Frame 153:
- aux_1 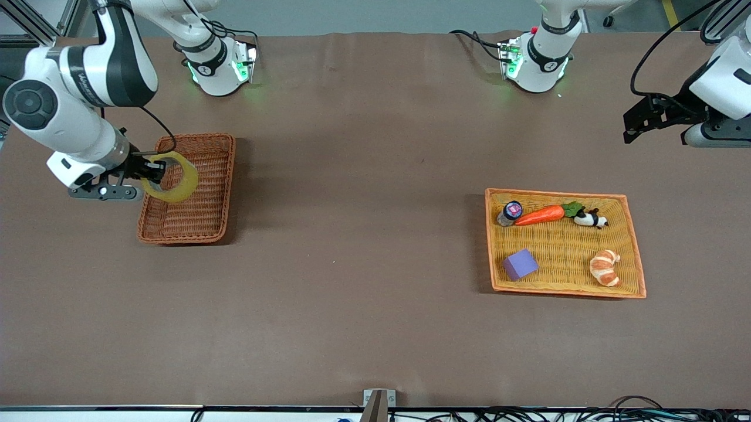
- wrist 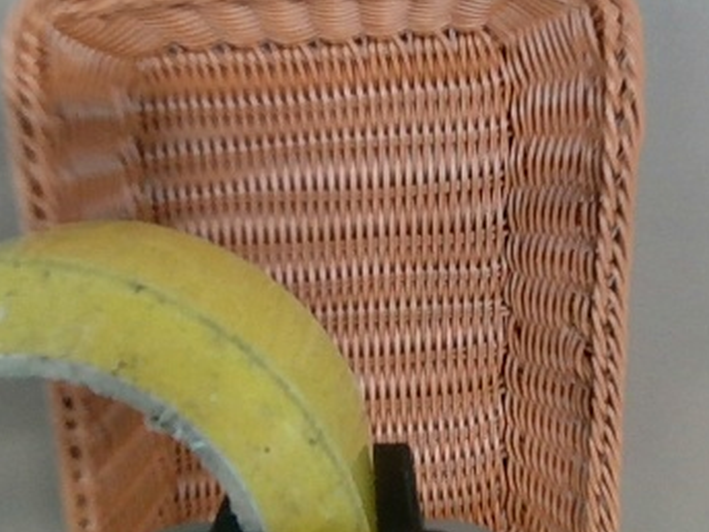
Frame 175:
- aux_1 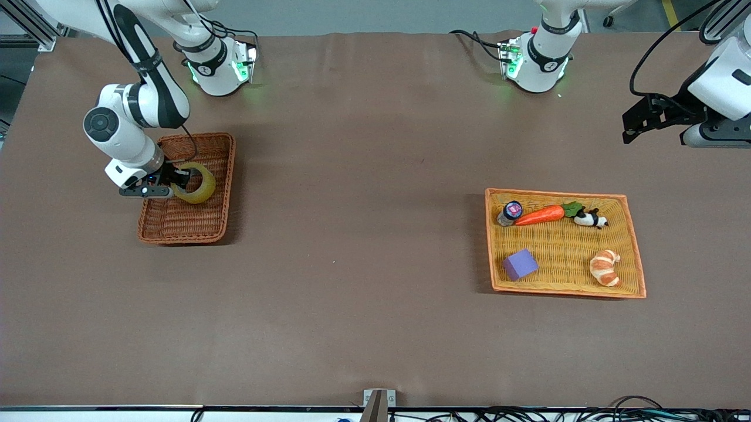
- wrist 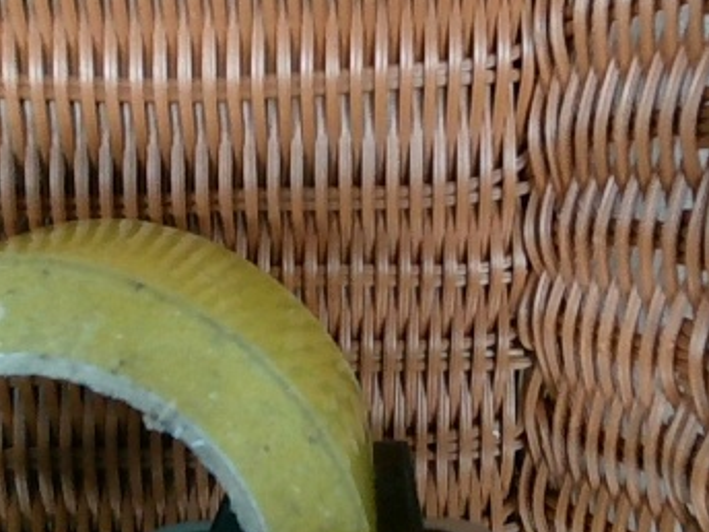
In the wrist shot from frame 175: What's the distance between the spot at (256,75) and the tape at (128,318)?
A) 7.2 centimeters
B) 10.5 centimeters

A

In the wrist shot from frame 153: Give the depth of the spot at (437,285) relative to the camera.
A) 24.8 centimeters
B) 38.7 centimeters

B

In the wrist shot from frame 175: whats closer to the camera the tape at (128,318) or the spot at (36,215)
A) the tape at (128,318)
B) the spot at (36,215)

A

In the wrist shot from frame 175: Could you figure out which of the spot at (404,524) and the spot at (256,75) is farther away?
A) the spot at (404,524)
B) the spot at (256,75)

B

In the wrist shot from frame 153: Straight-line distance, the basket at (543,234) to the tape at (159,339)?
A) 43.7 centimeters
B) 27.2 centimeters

B

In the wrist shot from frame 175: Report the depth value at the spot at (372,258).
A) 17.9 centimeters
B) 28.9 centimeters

A

